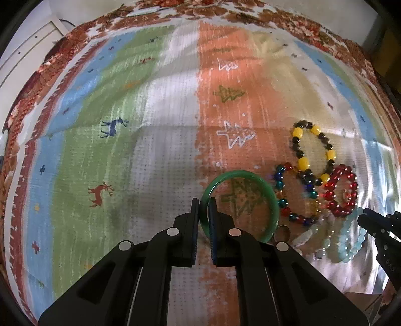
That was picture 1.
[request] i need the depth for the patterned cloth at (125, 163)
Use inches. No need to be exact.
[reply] 6 inches
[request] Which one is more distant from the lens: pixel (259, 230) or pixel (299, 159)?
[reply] pixel (299, 159)
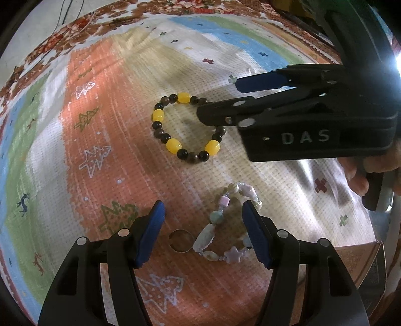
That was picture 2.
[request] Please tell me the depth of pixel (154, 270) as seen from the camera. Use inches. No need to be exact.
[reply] 4 inches
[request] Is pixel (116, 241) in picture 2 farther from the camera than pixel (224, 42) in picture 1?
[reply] no
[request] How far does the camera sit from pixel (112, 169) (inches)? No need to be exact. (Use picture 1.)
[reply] 5 inches
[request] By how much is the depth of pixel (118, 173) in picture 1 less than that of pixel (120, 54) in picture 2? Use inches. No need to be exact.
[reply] 3 inches
